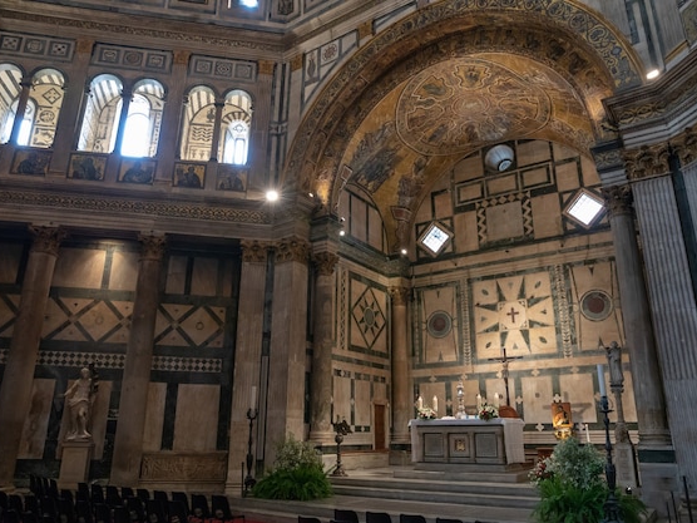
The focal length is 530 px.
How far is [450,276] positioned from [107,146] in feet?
43.7

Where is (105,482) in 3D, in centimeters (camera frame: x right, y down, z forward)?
(-637, 580, 1409)

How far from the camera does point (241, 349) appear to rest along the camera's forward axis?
48.0 ft

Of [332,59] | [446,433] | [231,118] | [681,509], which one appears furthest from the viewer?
[231,118]

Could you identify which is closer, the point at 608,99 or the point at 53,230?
the point at 608,99

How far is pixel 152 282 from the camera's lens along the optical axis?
1492 centimetres

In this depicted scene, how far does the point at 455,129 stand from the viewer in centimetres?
1926

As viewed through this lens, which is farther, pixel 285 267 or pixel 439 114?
pixel 439 114

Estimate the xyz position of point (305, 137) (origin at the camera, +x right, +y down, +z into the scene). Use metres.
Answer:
(-1.31, -3.78, 16.24)

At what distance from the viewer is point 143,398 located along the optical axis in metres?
14.1

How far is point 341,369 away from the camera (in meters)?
17.6

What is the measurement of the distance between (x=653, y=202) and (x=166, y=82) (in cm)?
1406

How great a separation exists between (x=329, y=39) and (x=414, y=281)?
31.1 feet

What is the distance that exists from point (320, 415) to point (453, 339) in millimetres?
6825

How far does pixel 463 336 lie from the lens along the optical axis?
19.3 meters

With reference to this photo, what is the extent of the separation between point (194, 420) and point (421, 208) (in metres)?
11.8

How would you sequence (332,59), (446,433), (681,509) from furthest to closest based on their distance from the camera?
1. (332,59)
2. (446,433)
3. (681,509)

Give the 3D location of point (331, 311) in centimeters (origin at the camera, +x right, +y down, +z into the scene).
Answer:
(-50, 148, 1573)

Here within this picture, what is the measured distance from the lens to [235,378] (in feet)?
47.4

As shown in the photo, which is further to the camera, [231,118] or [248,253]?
[231,118]

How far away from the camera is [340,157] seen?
1671 cm

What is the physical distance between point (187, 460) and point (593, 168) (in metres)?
15.8

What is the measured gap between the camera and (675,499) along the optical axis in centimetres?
931
